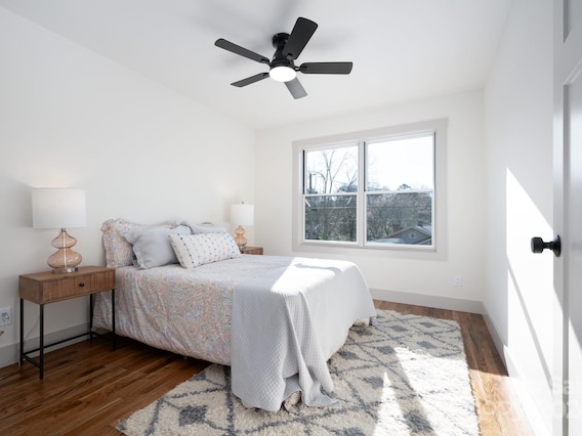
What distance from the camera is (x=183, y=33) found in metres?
2.47

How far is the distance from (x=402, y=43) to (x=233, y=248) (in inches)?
98.4

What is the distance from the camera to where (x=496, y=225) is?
2.69 metres

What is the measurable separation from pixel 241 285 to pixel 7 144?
2.06 meters

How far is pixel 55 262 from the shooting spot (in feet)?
7.51

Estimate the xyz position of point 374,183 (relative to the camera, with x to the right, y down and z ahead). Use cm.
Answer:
(116, -48, 420)

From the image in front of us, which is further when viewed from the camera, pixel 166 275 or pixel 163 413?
pixel 166 275

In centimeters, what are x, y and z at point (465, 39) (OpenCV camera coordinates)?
(147, -151, 256)

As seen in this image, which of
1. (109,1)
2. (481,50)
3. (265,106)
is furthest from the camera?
(265,106)

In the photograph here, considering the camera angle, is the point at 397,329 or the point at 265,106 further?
the point at 265,106

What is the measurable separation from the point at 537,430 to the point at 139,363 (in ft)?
8.12

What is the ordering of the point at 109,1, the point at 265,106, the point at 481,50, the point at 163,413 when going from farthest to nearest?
1. the point at 265,106
2. the point at 481,50
3. the point at 109,1
4. the point at 163,413

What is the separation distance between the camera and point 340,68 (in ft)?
7.95

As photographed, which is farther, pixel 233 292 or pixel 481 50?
pixel 481 50

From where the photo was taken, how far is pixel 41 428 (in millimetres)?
1544

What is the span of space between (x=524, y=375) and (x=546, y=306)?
25.7 inches

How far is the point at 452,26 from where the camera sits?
238 centimetres

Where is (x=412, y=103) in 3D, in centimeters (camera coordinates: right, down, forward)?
(154, -145, 385)

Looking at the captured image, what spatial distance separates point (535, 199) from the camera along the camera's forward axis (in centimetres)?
160

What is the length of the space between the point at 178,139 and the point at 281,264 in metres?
2.08

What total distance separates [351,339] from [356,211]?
80.2 inches

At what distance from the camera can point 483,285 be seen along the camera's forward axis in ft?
11.3

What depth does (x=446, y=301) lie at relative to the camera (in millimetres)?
3635
